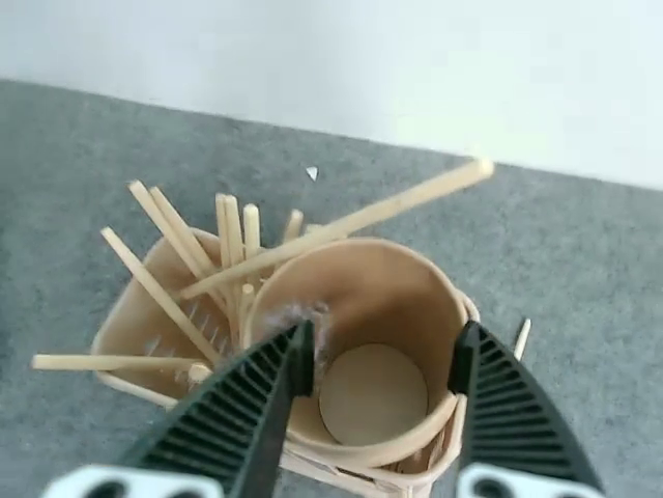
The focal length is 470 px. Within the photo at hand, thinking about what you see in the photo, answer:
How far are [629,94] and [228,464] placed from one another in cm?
37.9

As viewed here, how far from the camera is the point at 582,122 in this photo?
1.226ft

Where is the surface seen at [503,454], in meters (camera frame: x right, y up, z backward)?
(0.028, -0.036, -0.083)

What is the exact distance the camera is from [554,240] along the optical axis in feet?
1.277

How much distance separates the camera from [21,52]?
1.485 feet

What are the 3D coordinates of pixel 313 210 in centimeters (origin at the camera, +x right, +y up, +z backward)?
(-2.6, 3.6, -42.6)

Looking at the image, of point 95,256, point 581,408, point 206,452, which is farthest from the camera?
point 95,256

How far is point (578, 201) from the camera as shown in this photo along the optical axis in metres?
0.405

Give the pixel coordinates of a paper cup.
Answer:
[368,281]

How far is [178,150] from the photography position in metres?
0.475

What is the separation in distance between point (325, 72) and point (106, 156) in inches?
9.90

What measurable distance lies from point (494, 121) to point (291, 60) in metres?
0.174

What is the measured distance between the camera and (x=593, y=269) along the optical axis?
0.374m

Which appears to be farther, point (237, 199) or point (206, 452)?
point (237, 199)

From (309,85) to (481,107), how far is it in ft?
0.470

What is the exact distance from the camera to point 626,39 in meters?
0.307

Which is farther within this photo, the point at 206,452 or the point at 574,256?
the point at 574,256

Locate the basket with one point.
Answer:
[117,330]

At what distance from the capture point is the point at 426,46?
0.340m
